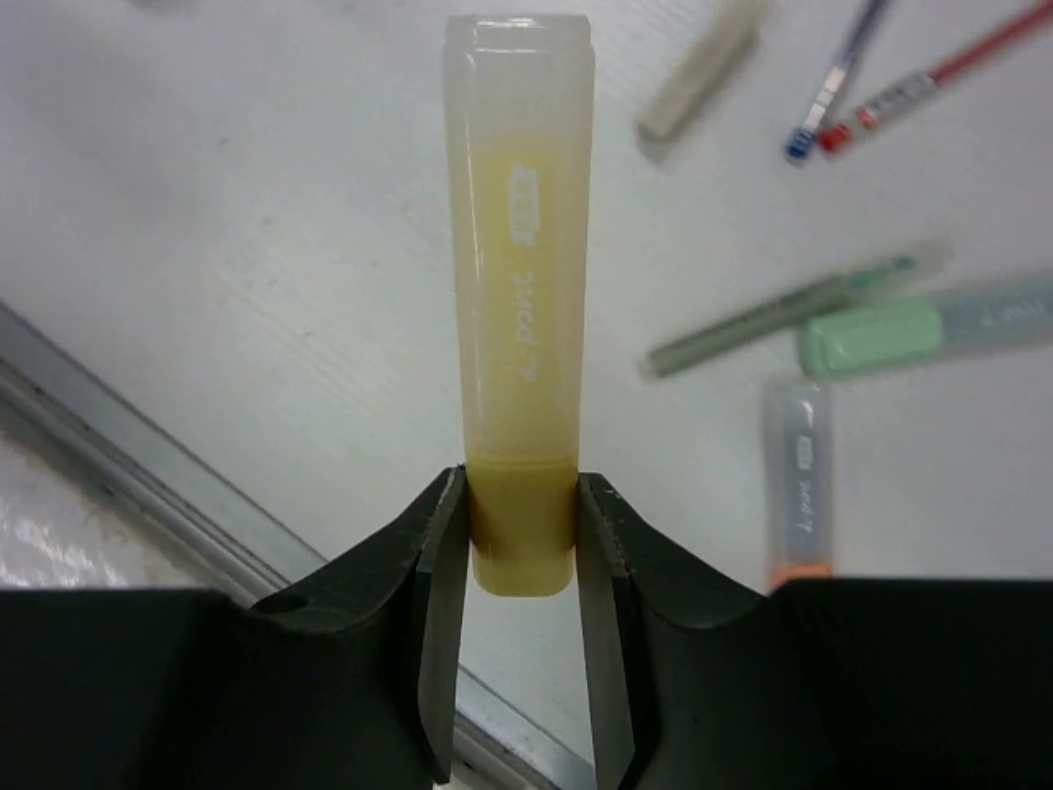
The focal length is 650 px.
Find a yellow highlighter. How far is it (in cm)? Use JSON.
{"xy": [517, 73], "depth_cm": 10.0}
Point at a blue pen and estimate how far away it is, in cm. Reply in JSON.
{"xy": [802, 139], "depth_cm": 23.2}
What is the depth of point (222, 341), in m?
0.278
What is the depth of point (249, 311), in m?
0.274
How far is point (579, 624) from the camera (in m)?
0.285
